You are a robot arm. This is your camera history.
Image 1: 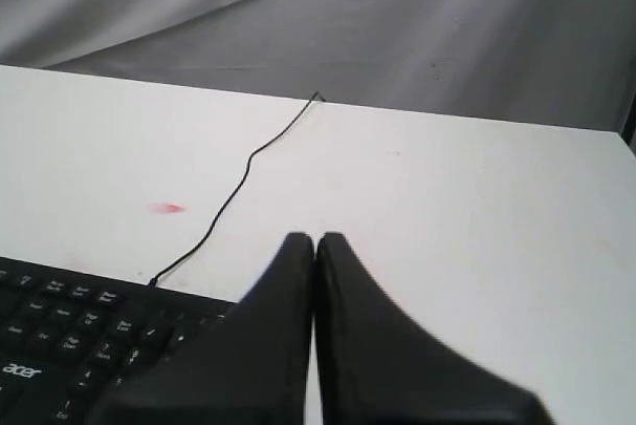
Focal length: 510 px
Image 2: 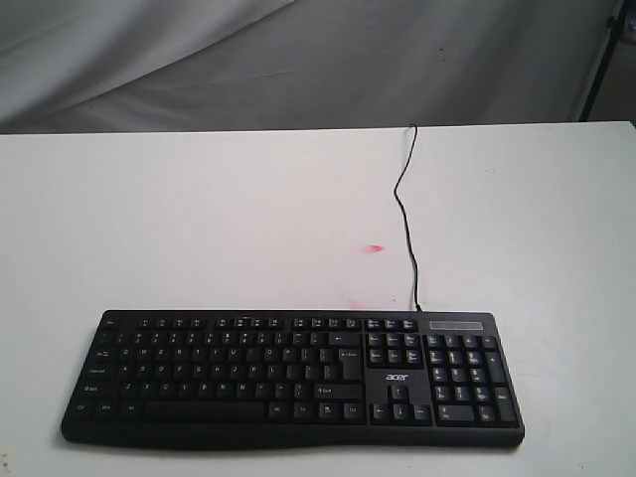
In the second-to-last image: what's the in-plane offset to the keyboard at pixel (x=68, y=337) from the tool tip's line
141 mm left, 135 mm down.
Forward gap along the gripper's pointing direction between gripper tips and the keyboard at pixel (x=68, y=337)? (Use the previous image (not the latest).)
About 149 mm.
